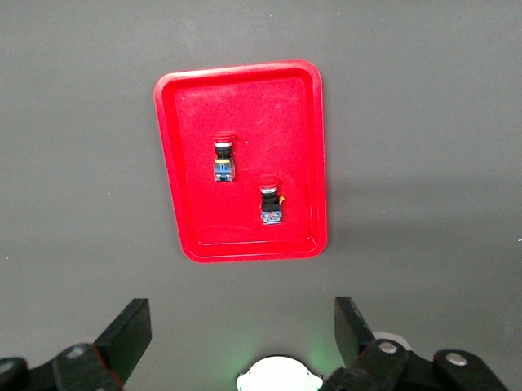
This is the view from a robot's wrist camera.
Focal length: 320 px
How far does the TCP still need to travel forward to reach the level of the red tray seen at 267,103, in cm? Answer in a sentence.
The remaining forward travel before the fingers are even with the red tray seen at 267,103 is 37 cm.

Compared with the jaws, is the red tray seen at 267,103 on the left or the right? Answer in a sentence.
Relative to the gripper, the red tray seen at 267,103 is on the right.

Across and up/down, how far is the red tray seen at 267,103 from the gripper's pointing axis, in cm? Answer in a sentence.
To center the red tray seen at 267,103 on the tool axis, the gripper moves 2 cm right and 19 cm up.

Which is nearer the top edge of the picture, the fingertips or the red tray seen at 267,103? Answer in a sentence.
The red tray seen at 267,103 is closer to the top edge than the fingertips.

